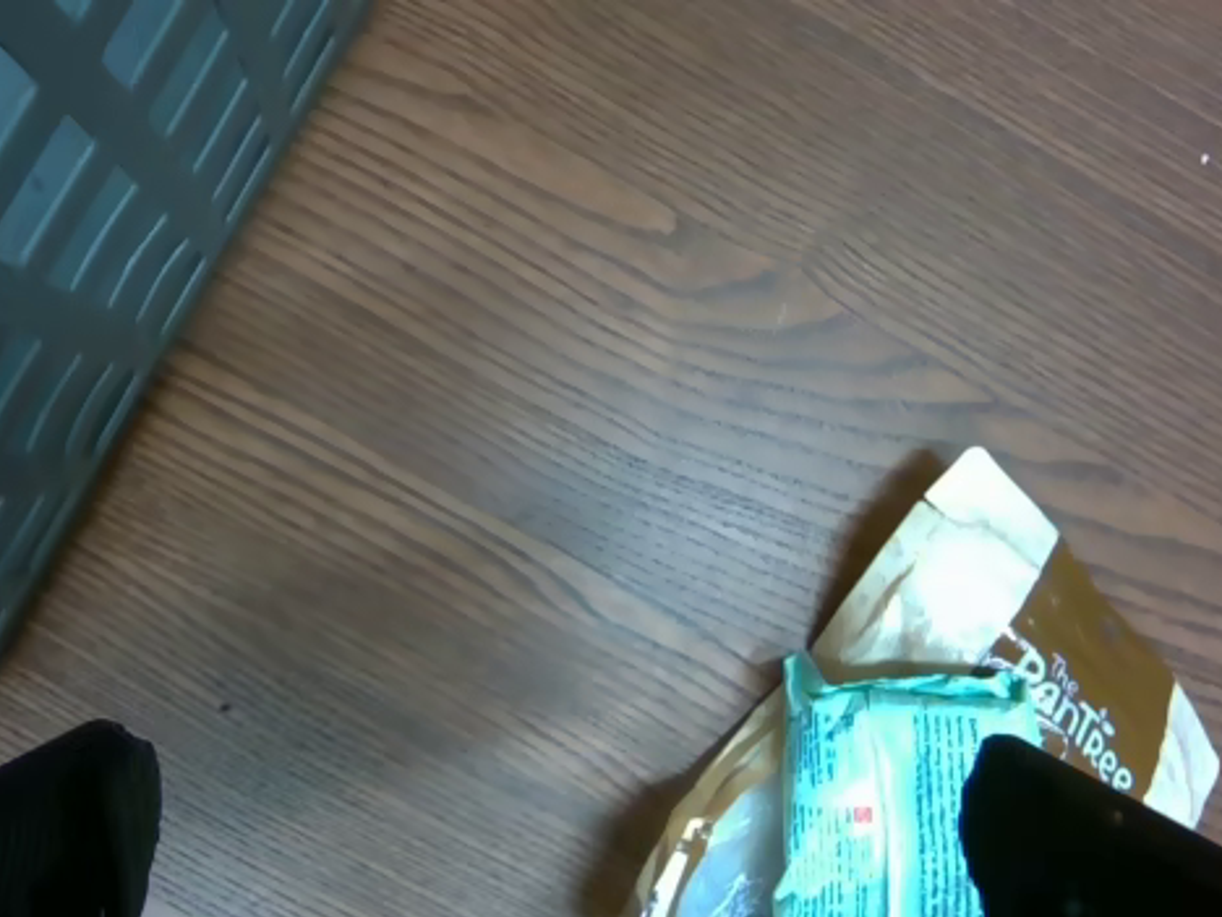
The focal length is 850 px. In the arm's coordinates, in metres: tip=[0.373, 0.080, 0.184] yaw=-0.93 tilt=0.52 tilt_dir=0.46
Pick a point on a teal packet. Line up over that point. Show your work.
Teal packet: at (883, 732)
Spot straight below the gripper: (494, 602)
Offset right in the picture ≈ 0.114 m
Offset up in the picture ≈ -0.034 m
Picture right, in the arm's axes = (cos(yaw), sin(yaw)) = (cos(-0.93), sin(-0.93)) = (0.598, -0.802)
Picture up, in the arm's axes = (-sin(yaw), cos(yaw)) = (0.802, 0.598)
Move = offset right × picture right + offset up × picture up = 0.114 × (0.598, -0.802) + (-0.034) × (0.802, 0.598) = (0.041, -0.112) m
Goal = tip + move = (0.373, 0.080) + (0.041, -0.112) = (0.414, -0.032) m
Distance to move = √(0.041² + (-0.112)²) = 0.119 m
Already lined up (within 0.02 m)? 0.119 ≥ 0.02, so no
